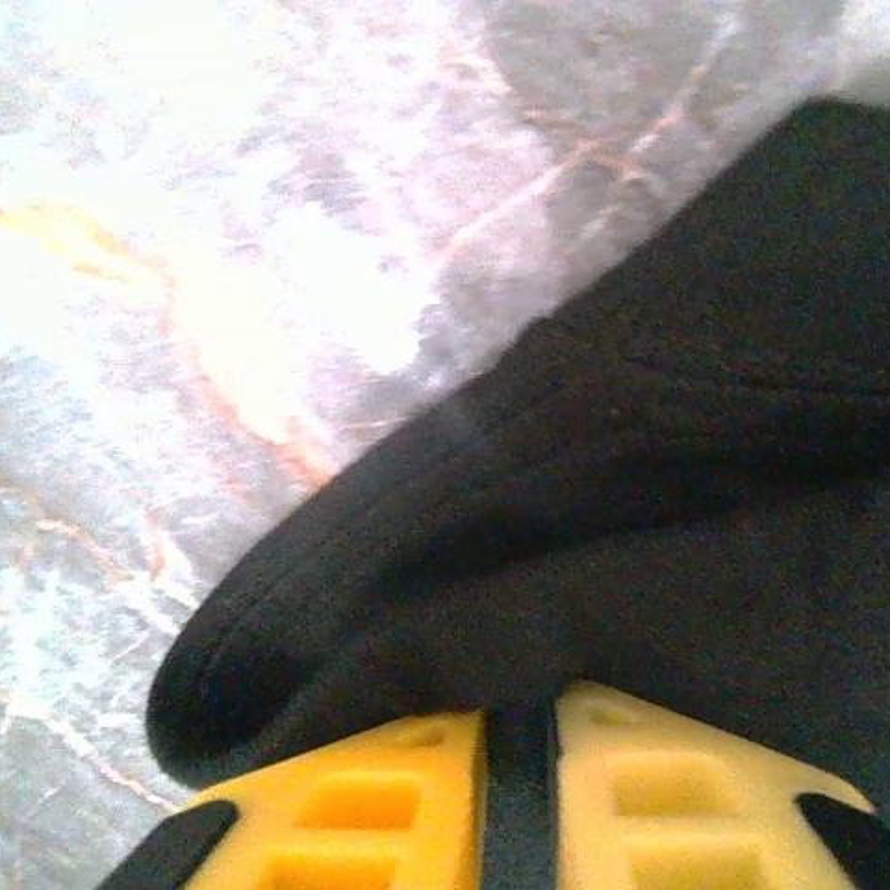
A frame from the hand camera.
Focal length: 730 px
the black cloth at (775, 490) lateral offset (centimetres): 3 right
